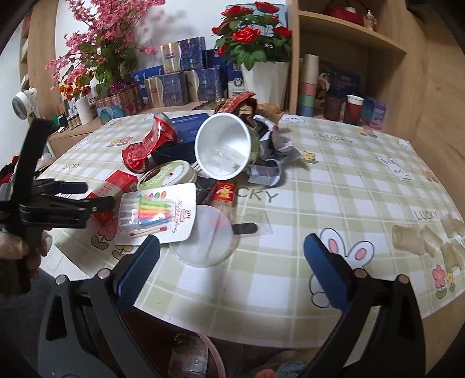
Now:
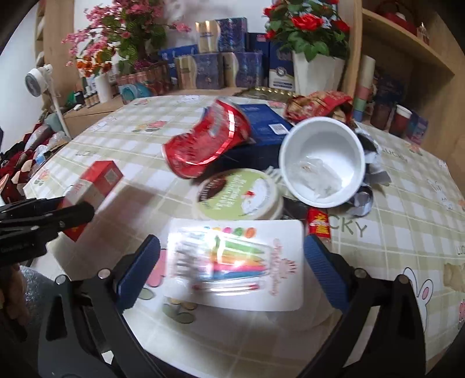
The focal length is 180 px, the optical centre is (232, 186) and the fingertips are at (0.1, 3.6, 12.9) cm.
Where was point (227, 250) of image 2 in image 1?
[148, 206]
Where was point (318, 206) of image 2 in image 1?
[222, 179]
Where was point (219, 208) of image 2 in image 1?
[150, 185]
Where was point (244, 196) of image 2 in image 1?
[166, 176]
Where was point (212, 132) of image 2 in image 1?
[152, 138]
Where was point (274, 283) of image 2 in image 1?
[176, 225]
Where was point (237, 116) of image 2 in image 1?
[162, 124]
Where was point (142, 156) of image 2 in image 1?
[113, 163]
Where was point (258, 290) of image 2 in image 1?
[165, 230]
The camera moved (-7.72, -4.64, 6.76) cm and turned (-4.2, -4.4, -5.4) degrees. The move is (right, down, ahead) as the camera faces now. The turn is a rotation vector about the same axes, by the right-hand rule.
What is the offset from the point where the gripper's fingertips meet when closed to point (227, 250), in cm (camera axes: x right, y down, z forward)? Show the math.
Same point in image 1: (148, 206)
Lens distortion: small
With the camera's turn undone = (148, 206) rotated by (4.2, 4.4, 5.4) degrees = (164, 185)
Parallax in y = 185 - 250 = -65 px
Pixels from centre = 185 - 186 = -1 px
Depth = (focal length * move down - pixels from centre * move ahead) / parallax = (180 * (-4.64) - (-1) * 6.76) / (-65) = (-835.2 - (-6.76)) / (-65) = -828.44 / (-65) = 12.7 cm
Right of the camera ~ -0.4 cm
Down from the camera ~ 4.7 cm
From the fingertips = (right, down, depth) - fingertips = (-0.4, 4.7, 12.7) - (0.1, 3.6, 12.9) = (-0.5, 1.1, -0.2) cm
If I closed now, would that point be between the fingertips? yes
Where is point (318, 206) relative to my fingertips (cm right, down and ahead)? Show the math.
Same point in image 1: (222, 179)
Lens distortion: too large to triangulate
Estimated depth ~ 16.1 cm
Right of the camera ~ 8.4 cm
Down from the camera ~ 1.9 cm
From the fingertips = (right, down, depth) - fingertips = (8.4, 1.9, 16.1) - (0.1, 3.6, 12.9) = (8.3, -1.7, 3.2) cm
If I closed now, would that point be between the fingertips? no
